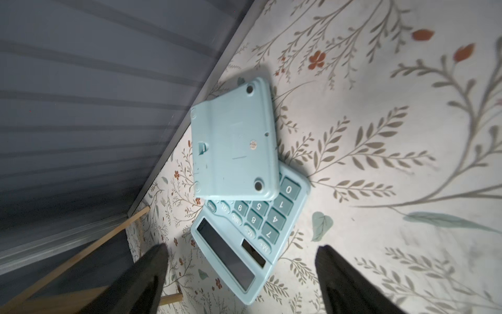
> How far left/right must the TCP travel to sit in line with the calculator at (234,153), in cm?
Around 1 centimeter to the left.
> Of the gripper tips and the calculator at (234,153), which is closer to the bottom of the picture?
The gripper tips are nearer the bottom of the picture than the calculator at (234,153).
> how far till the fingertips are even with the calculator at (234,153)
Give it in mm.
114 millimeters more.
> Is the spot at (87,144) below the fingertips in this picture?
No.
